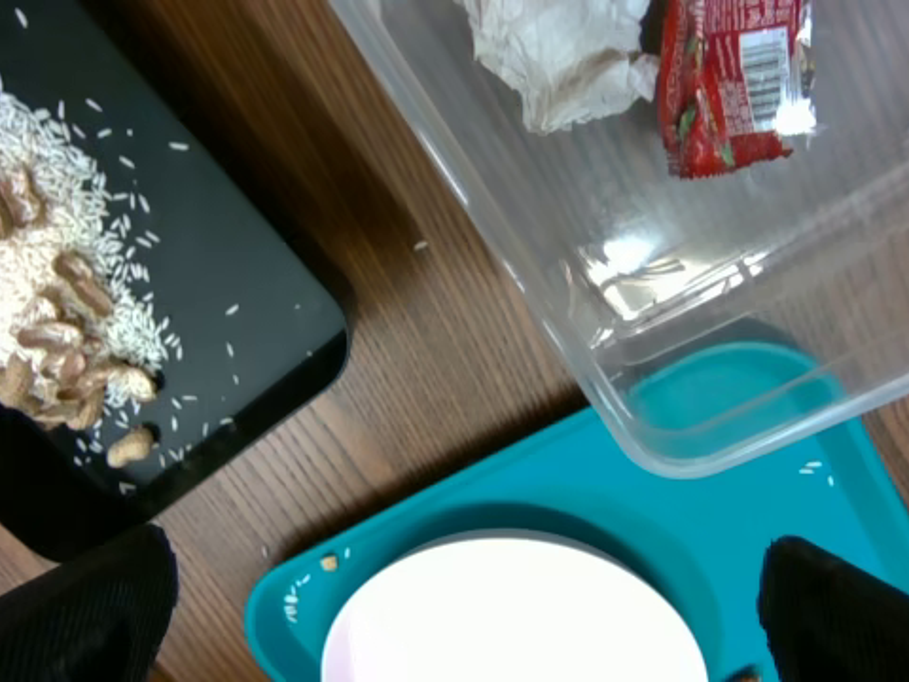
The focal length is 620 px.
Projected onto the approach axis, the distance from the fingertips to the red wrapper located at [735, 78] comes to 151 mm.
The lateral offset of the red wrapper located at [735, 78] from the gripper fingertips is 89 mm right.
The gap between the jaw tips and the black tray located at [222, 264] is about 205 mm.
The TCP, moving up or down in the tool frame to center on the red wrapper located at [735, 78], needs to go 61 mm up.
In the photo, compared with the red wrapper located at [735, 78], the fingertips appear lower.
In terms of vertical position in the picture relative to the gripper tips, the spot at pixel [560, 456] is further up.
